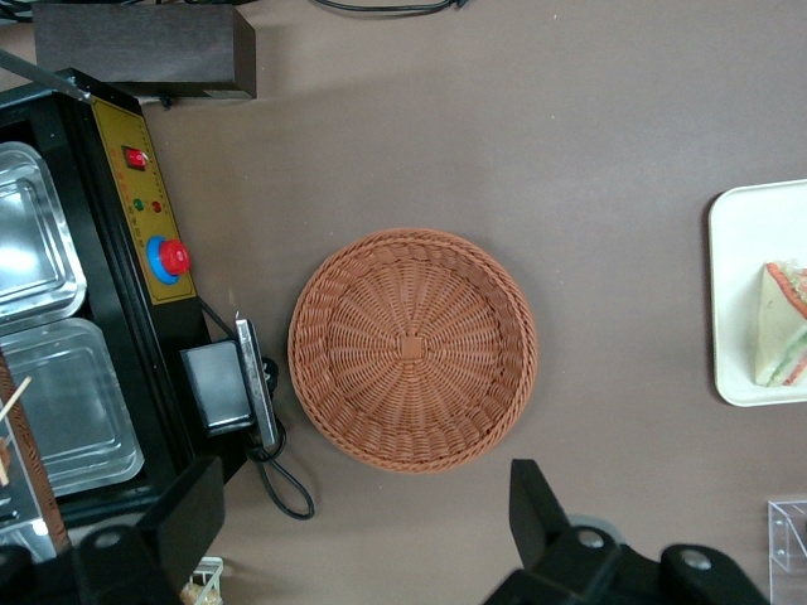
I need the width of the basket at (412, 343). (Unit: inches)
~11.3 in
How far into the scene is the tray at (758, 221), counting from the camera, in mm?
~572 mm
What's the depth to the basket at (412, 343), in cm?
~60.8 cm
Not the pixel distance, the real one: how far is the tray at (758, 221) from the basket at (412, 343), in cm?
~43.4 cm
